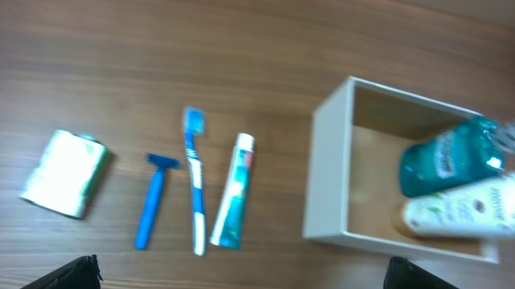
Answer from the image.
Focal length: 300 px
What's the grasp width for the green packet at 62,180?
2.5 in
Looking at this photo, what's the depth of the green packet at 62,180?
12.8 in
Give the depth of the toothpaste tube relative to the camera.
14.3 in
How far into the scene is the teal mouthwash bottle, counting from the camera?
13.5 in
